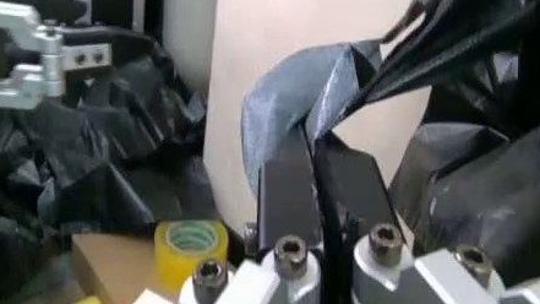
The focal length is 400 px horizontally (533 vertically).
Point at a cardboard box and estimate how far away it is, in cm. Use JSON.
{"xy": [114, 266], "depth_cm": 64.0}
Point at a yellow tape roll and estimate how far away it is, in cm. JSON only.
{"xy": [170, 237], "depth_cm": 67.2}
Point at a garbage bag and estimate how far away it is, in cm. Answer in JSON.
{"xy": [132, 114], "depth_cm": 84.3}
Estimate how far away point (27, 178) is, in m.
0.659
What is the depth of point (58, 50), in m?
0.206
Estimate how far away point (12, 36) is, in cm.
20.1
